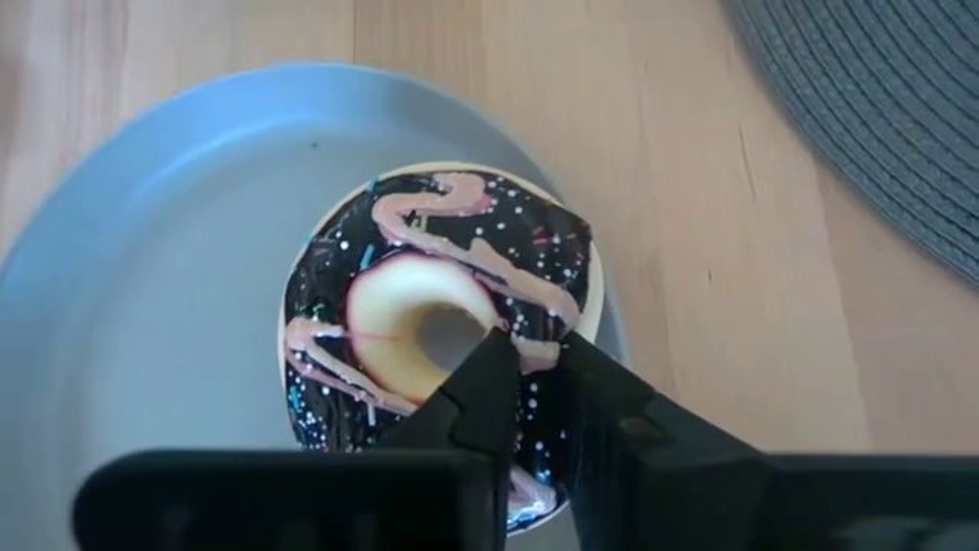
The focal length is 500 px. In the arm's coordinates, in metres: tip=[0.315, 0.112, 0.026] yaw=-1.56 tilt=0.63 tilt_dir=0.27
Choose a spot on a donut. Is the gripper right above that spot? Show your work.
Donut: at (447, 236)
Going straight down, the gripper lands at: (550, 370)
Gap right in the image ~ -0.018 m
Gap up in the image ~ 0.025 m
Image right, in the arm's axes = (cos(yaw), sin(yaw)) = (cos(-1.56), sin(-1.56)) = (0.011, -1.000)
Image up, in the arm's axes = (-sin(yaw), cos(yaw)) = (1.000, 0.011)
Move = gap right * image right + gap up * image up = -0.018 * (0.011, -1.000) + 0.025 * (1.000, 0.011) = (0.025, 0.018) m
Target = tip + move = (0.315, 0.112) + (0.025, 0.018) = (0.340, 0.130) m
Length of the move = sqrt(0.025**2 + 0.018**2) = 0.031 m
Lined up (within 0.02 m)? 0.031 >= 0.02, so no
